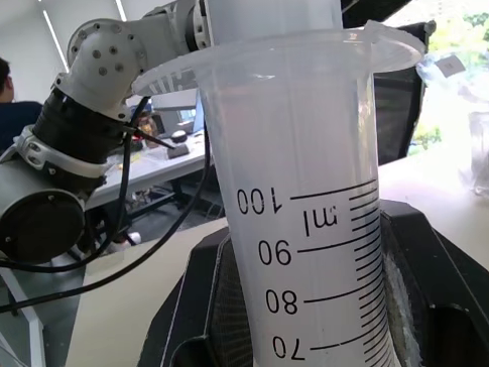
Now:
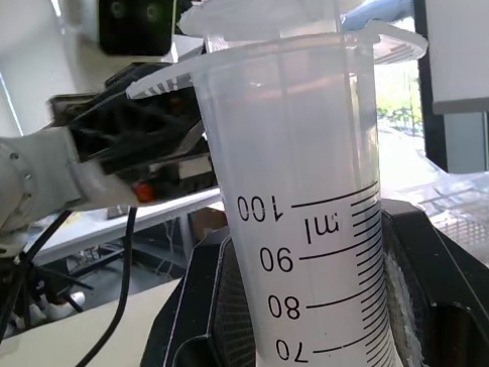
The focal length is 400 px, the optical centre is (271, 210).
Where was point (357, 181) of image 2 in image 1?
moved
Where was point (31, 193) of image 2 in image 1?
hidden
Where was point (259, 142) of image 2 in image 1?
moved
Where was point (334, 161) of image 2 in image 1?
moved
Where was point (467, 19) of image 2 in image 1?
out of view
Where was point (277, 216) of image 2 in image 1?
moved
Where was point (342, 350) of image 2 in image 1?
moved
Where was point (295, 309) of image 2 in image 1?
moved
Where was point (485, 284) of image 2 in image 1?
on the gripper
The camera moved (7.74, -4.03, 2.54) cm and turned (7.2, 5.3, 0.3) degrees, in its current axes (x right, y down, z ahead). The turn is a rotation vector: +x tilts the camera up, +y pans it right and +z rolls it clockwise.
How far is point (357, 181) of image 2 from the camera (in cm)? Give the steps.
In image 1: it moved, so can't triangulate
Depth ≈ 7.3 cm
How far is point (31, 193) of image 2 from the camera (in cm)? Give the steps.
In image 1: hidden, so can't triangulate
Depth ≈ 21.7 cm
